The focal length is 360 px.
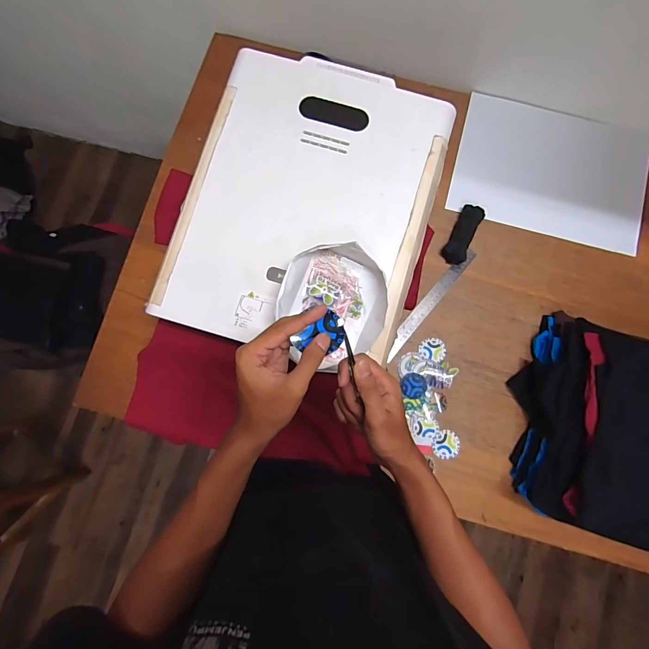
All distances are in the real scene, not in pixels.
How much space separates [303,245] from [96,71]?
1.468m

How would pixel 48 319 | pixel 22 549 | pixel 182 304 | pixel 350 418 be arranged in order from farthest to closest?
pixel 22 549, pixel 48 319, pixel 182 304, pixel 350 418

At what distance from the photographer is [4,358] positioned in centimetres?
137.5

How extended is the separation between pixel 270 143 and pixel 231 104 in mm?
96

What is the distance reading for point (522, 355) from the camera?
29.02 inches

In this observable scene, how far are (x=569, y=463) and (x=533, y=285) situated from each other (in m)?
0.353

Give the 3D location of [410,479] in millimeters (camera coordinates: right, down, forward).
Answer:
(95, 170, 393)

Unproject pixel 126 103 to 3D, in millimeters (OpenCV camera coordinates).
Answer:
(-833, -934, 1538)

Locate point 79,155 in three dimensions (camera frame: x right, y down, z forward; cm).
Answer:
(-114.5, -79.4, 170.7)

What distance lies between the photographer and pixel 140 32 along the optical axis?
1.400 m

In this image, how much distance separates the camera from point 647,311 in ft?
2.424

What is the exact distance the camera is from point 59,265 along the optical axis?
0.934 meters

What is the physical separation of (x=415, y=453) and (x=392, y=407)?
59mm

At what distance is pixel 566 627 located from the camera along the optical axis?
1400 mm

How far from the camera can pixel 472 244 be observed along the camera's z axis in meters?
0.772

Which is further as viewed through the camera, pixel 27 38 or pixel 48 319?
pixel 27 38

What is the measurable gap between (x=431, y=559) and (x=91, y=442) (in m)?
1.559

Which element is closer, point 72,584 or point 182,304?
point 182,304

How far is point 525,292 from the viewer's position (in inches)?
29.71

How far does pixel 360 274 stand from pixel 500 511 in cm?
54.2

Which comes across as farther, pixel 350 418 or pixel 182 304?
pixel 182 304

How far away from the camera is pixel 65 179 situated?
1686mm

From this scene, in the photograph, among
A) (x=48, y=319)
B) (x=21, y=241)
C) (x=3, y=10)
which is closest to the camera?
(x=48, y=319)
